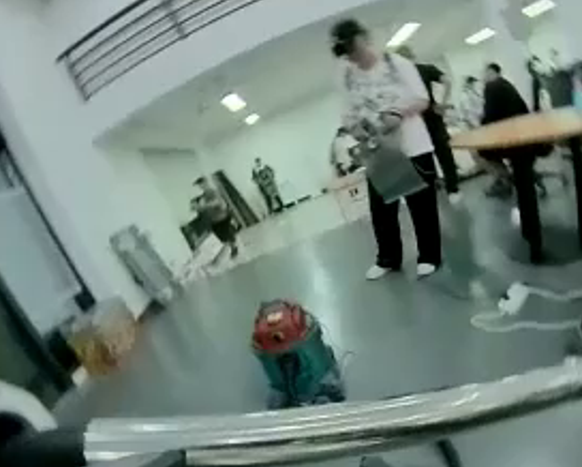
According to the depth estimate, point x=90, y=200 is eleven feet from the camera.
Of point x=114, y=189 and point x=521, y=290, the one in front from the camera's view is point x=521, y=290.
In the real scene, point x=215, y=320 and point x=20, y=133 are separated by nine feet, point to point.
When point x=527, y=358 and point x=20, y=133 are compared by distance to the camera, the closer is point x=527, y=358.
